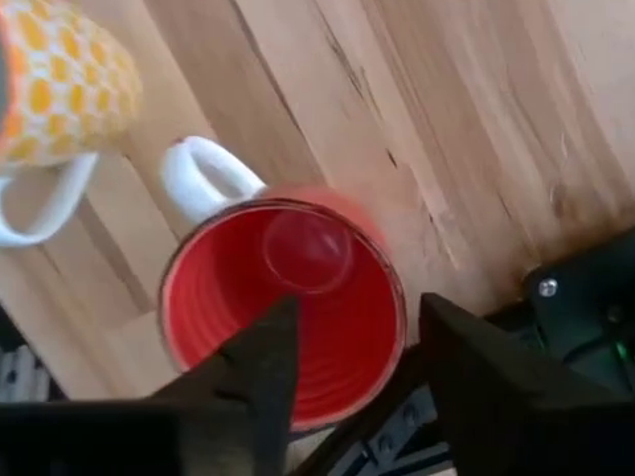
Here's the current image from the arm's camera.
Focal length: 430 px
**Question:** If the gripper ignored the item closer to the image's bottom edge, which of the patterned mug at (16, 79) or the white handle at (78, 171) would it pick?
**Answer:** the patterned mug

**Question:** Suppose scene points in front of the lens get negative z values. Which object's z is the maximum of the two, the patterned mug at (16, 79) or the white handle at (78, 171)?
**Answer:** the patterned mug

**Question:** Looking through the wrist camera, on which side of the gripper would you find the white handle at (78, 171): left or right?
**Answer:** left

